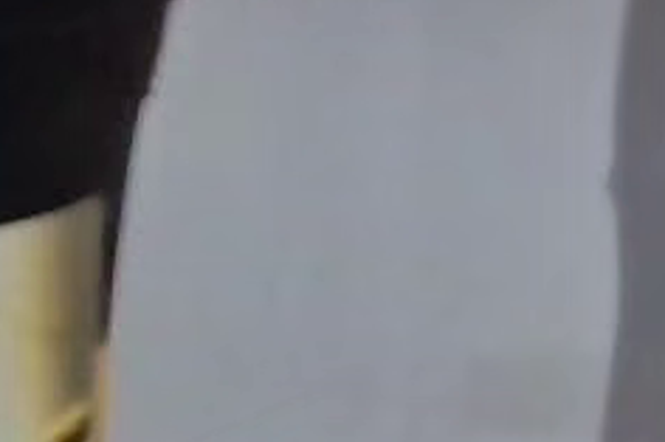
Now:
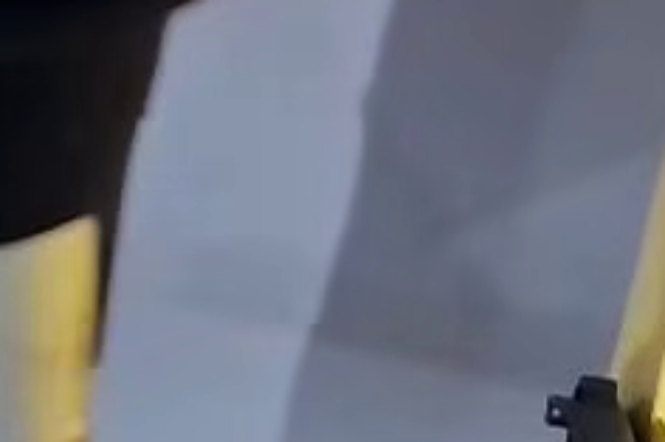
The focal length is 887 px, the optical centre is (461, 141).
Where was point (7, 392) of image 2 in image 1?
on the gripper
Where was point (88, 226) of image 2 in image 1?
on the gripper
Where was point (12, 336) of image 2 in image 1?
on the gripper
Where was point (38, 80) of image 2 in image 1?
on the gripper
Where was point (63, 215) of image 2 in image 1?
on the gripper
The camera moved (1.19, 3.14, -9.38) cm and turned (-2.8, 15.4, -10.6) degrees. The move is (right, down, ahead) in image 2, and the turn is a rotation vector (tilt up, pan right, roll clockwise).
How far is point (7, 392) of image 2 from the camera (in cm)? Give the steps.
Same point in image 1: it moves with the camera, so can't triangulate
Depth by eye ≈ 8.3 cm
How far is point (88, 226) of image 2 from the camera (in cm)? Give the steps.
Same point in image 1: it moves with the camera, so can't triangulate
Depth by eye ≈ 8.5 cm
